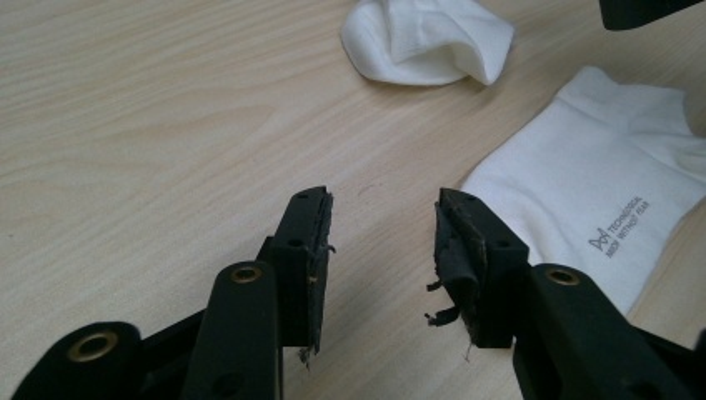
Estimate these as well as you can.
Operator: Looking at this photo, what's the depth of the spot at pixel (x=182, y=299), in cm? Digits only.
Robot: 12.1
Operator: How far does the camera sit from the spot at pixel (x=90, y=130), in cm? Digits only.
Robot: 14.8
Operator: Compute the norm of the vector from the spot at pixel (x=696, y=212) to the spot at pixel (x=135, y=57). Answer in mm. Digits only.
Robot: 282
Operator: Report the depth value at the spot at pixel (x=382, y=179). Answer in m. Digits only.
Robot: 0.157
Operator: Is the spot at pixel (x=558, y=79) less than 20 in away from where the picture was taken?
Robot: Yep
